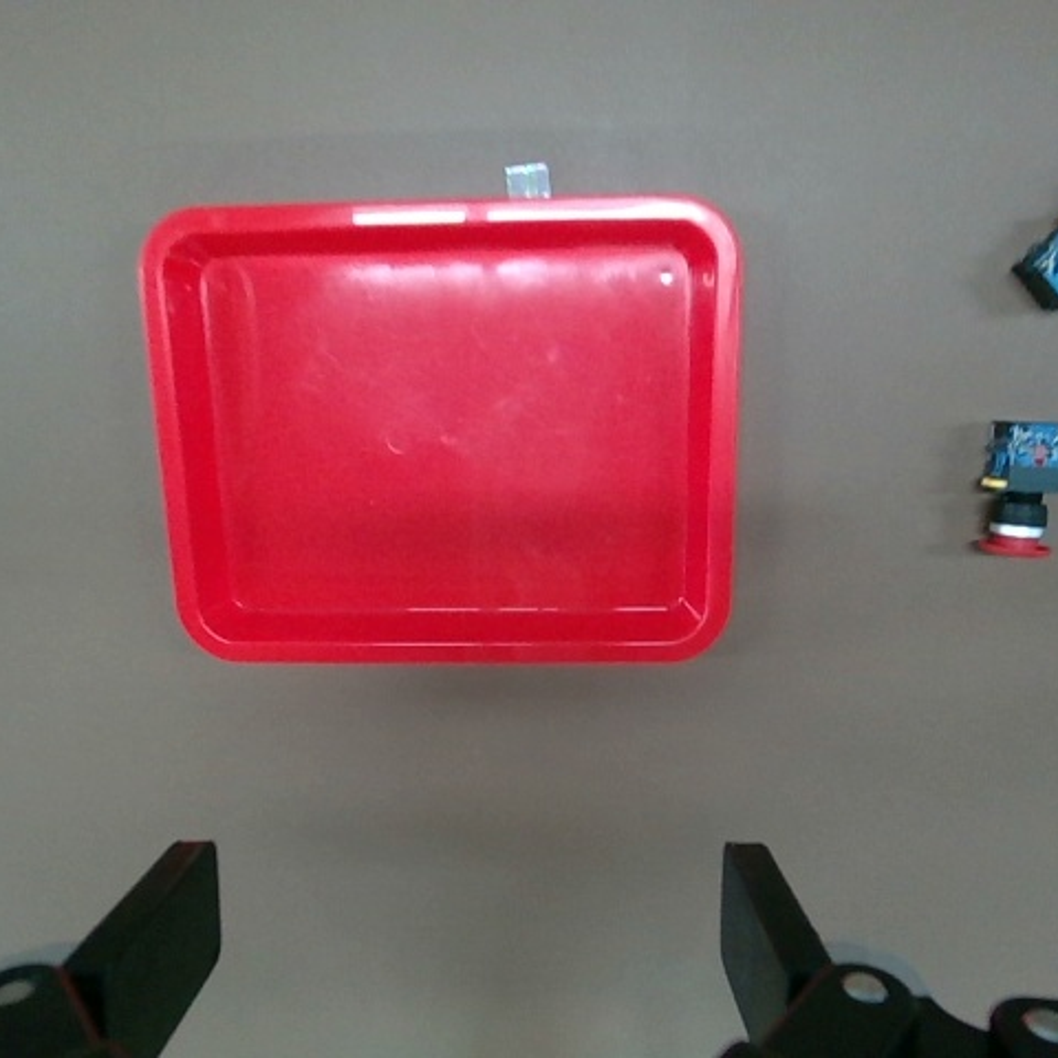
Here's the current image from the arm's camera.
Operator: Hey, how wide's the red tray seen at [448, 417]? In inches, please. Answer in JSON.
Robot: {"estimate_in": 13.0}
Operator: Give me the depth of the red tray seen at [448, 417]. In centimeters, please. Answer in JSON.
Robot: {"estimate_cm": 50.9}
